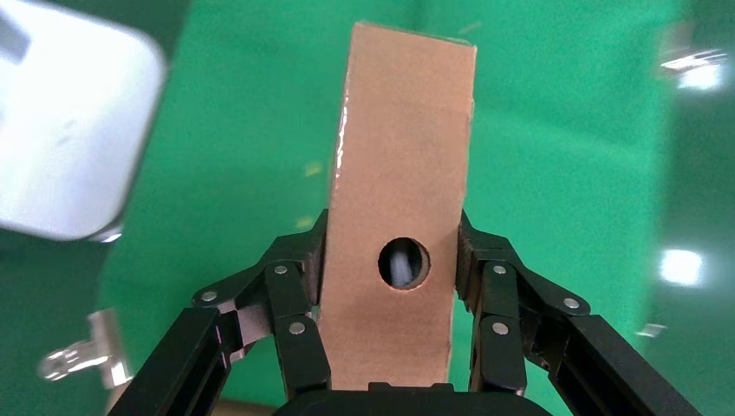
please estimate depth for the surface at x=17, y=128
Answer: 37.8 centimeters
What's the camera's distance to the surface at x=666, y=36?
Answer: 44.2 centimeters
distance from the surface at x=666, y=36 to the surface at x=451, y=263?
Answer: 49.3 centimeters
From the camera, how far is the surface at x=451, y=263?
Answer: 14.3 centimeters
please estimate depth for the surface at x=147, y=84
Answer: 38.8 centimeters
How far is the surface at x=570, y=56 from where the picture was taken?
Answer: 42.7 centimeters
Quick one: depth of the surface at x=607, y=246?
Answer: 40.7 centimeters
What's the depth to the surface at x=145, y=264?
Answer: 37.1 centimeters
